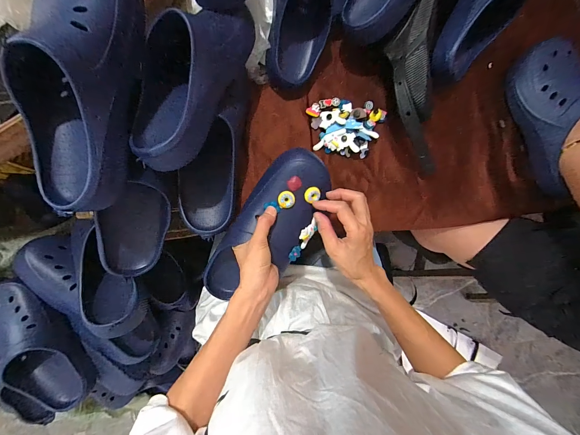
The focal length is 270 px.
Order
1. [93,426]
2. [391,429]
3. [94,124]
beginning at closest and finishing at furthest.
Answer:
[391,429] → [94,124] → [93,426]

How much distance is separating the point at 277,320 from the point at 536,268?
0.518m

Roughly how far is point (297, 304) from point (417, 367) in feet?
0.650

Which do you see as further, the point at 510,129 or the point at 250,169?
the point at 510,129

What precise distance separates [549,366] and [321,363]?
1501 millimetres

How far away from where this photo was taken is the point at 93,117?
27.8 centimetres

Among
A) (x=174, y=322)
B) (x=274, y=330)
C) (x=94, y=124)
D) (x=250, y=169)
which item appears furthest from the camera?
(x=174, y=322)

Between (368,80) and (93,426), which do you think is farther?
(93,426)

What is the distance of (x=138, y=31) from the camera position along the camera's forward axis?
316 millimetres

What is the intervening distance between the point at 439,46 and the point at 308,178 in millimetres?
365

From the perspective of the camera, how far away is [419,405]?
0.239 meters

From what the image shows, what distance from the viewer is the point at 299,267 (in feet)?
1.922

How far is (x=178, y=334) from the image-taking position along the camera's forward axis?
0.731m

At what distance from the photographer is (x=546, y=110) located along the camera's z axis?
0.510 m

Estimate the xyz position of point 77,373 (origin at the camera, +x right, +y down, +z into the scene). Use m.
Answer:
(-0.404, 0.296, 0.514)

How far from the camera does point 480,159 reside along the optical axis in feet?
1.734

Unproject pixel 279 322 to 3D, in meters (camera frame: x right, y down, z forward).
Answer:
(-0.017, 0.170, 0.439)

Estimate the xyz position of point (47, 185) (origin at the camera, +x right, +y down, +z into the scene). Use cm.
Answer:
(-27.3, -3.6, 30.6)

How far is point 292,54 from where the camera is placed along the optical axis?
0.488 meters

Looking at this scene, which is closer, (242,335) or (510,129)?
(242,335)

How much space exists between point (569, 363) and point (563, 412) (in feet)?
0.772

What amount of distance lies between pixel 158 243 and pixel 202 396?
0.233 metres

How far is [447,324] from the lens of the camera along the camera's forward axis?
46.48 inches
